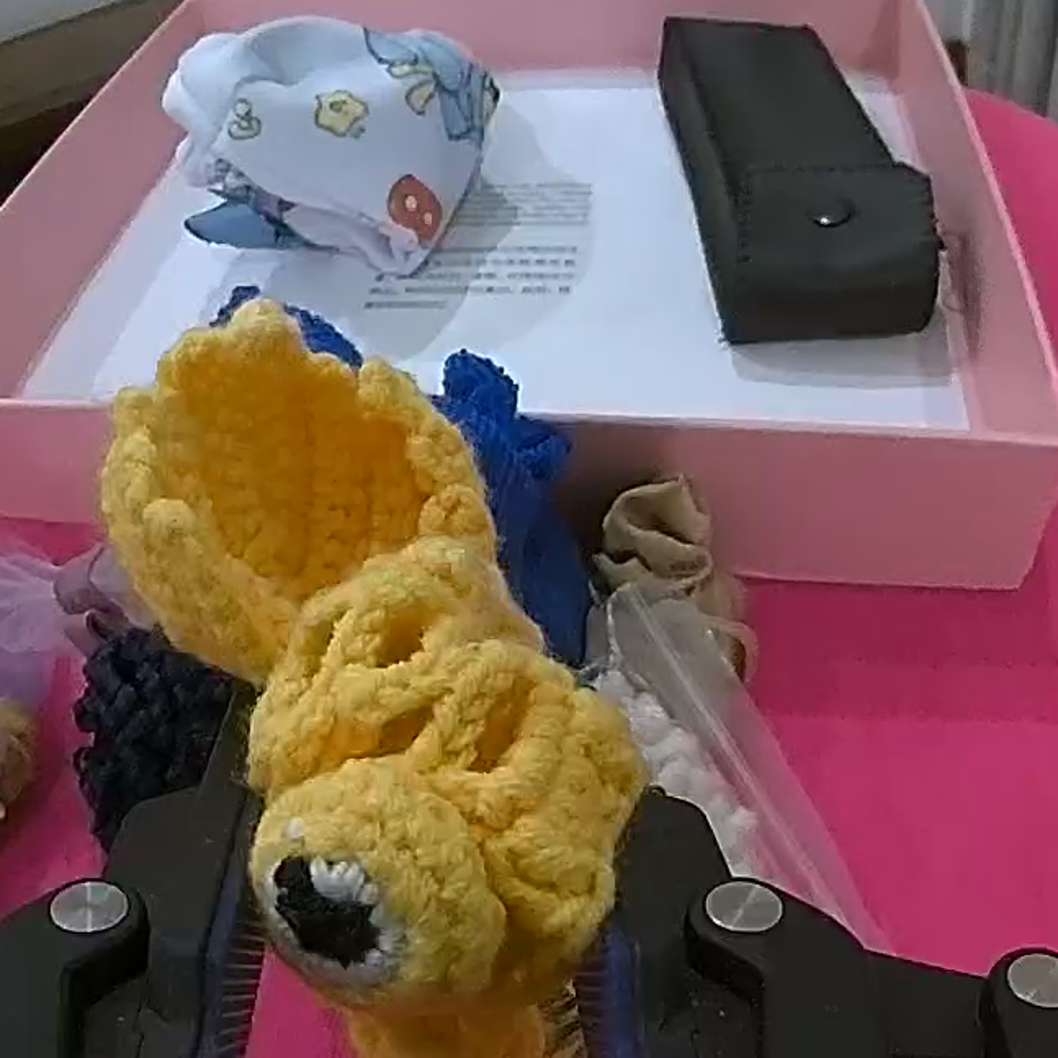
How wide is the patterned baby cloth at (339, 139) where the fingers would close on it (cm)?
9.6 cm
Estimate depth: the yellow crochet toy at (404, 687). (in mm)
91 mm
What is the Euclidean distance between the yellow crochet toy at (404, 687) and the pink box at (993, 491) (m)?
0.144 m
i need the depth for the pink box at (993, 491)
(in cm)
17.6 cm
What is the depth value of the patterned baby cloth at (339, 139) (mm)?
269 mm
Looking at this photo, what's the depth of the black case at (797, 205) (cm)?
25.3 cm
